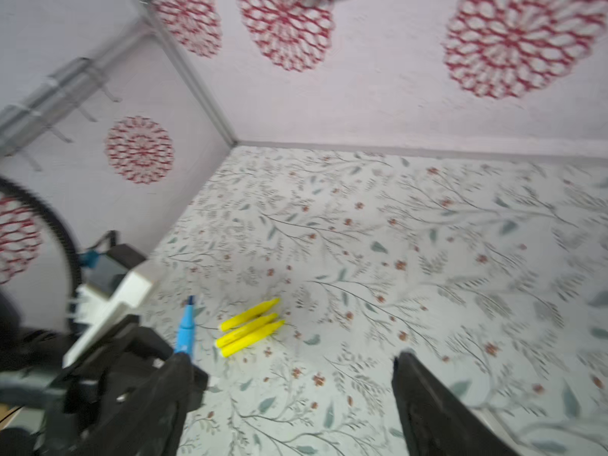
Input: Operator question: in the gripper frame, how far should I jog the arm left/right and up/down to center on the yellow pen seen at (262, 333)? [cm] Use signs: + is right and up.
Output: -5.5, -25.6
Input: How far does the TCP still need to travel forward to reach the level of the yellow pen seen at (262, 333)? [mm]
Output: 243
